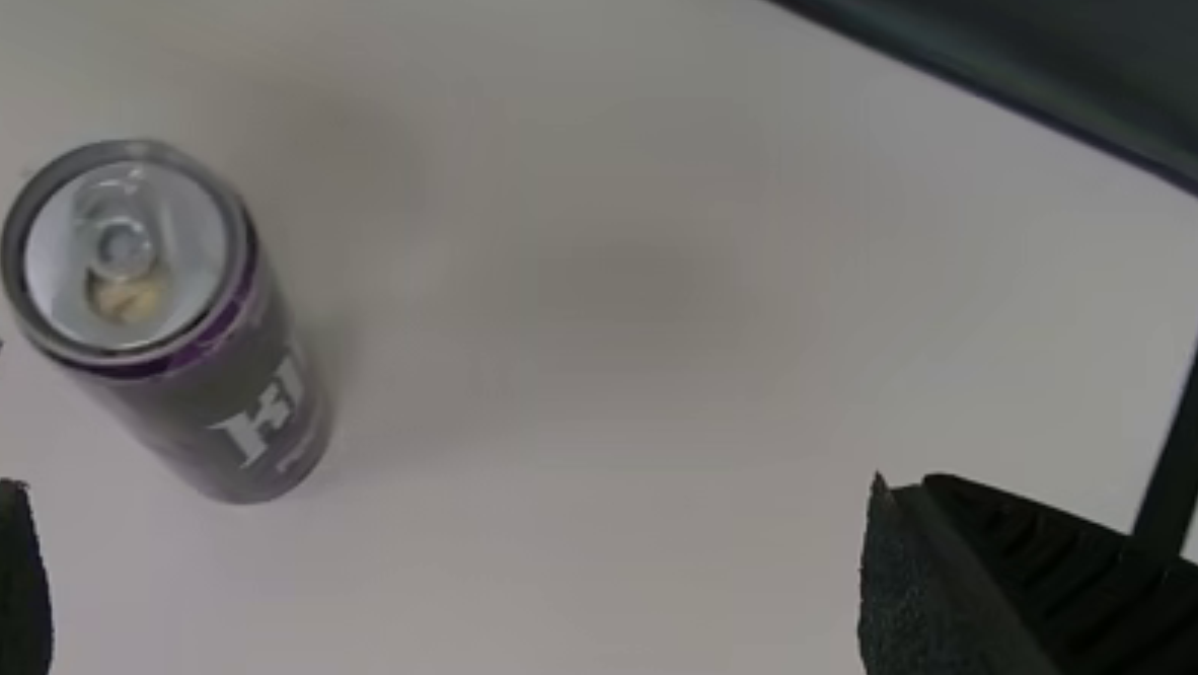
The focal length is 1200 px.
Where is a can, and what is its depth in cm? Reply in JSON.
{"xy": [135, 272], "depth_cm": 26.2}
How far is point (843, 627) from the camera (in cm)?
40.5
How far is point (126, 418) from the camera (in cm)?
29.4
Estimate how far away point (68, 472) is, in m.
0.40
